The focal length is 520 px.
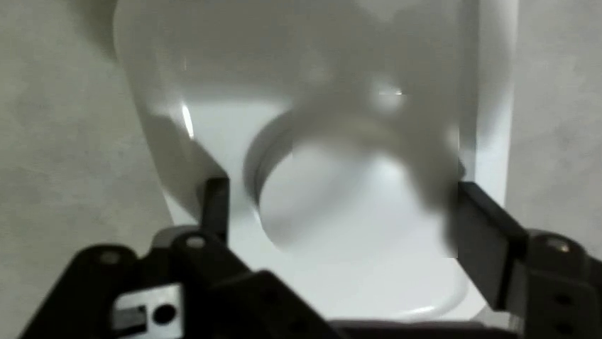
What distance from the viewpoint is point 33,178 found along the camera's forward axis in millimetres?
344

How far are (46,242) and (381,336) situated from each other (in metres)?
0.35

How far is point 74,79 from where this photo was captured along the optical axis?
0.31m

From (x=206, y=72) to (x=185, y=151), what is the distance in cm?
2.7

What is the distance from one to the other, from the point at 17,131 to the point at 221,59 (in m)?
0.24

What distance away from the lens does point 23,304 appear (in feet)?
1.34

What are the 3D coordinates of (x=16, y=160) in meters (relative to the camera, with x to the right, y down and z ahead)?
(-0.192, -0.006, 0.335)

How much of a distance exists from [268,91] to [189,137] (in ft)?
0.09

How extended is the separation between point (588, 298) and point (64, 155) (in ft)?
1.04

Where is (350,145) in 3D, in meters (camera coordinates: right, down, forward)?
(0.015, -0.007, 0.161)

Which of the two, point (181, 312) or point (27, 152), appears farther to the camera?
point (27, 152)

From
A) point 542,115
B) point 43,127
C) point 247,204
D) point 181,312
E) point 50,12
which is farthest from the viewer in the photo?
point 542,115

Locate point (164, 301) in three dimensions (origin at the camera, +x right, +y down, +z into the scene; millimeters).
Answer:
(-30, 29, 113)

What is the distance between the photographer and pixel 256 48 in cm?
14.8

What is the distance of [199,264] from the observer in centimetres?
11.1

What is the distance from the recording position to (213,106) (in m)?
0.15

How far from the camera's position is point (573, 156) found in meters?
0.39

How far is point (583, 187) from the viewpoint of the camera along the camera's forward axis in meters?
0.41

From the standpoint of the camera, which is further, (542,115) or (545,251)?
(542,115)

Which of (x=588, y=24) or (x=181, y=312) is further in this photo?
(x=588, y=24)

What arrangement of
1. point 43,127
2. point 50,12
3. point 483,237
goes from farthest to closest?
point 43,127 > point 50,12 > point 483,237

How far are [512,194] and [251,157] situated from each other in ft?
0.96

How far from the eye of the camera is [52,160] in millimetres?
338
